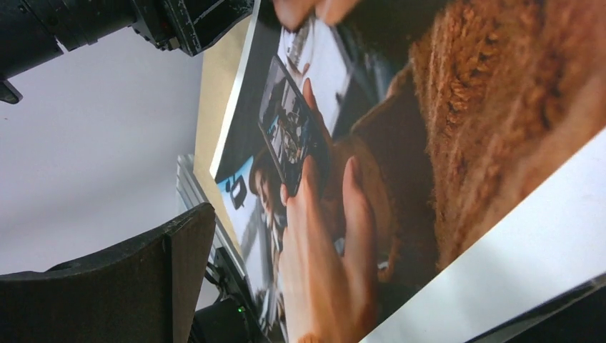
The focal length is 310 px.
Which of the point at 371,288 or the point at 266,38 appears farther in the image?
the point at 266,38

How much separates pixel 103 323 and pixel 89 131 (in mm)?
465

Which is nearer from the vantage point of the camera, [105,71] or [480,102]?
[480,102]

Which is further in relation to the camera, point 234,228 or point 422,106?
point 234,228

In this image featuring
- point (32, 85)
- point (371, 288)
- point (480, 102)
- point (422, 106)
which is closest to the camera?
point (480, 102)

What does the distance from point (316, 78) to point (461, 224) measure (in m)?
0.140

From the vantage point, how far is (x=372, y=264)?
209 millimetres

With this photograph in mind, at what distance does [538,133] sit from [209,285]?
0.449 m

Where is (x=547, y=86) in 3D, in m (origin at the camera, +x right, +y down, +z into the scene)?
(0.092, -0.035, 0.119)

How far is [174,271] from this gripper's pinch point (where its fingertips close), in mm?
66

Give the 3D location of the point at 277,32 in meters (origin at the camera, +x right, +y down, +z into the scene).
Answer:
(-0.026, -0.121, 0.258)

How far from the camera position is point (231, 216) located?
399mm

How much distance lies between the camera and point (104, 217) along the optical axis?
1.764ft

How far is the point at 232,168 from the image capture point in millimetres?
375

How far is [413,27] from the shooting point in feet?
0.525

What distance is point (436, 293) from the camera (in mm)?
104

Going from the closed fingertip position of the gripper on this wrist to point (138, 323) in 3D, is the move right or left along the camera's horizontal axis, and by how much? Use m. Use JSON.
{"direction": "left", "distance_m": 0.044}

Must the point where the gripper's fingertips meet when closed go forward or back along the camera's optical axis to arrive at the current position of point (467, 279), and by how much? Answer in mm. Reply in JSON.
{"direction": "back", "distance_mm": 66}

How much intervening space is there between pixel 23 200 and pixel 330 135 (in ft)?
1.605

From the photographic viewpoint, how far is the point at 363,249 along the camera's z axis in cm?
21.5

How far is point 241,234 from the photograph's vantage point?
382mm

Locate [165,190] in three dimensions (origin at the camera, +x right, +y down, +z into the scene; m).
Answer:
(-0.267, 0.025, 0.575)

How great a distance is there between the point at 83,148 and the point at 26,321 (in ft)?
1.599

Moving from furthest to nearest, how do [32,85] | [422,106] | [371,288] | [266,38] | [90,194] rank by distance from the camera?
[90,194] → [32,85] → [266,38] → [371,288] → [422,106]

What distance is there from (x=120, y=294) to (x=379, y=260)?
16.1 cm

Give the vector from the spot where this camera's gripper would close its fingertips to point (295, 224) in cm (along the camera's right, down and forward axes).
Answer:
(-1.0, 2.7, 12.9)

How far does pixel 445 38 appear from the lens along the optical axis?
0.484ft
